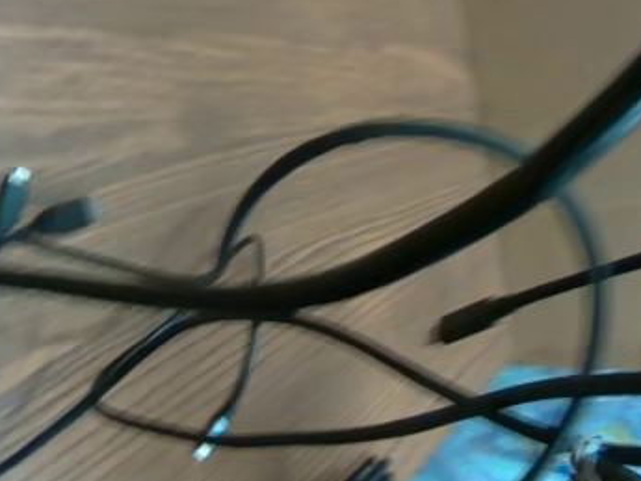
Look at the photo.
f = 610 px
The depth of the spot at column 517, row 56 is 78.9 cm.
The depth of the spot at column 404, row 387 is 60.4 cm.
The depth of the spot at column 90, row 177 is 33.1 cm.
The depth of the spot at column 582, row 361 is 82.8 cm.
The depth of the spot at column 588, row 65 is 74.9 cm.
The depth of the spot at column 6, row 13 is 29.9 cm.
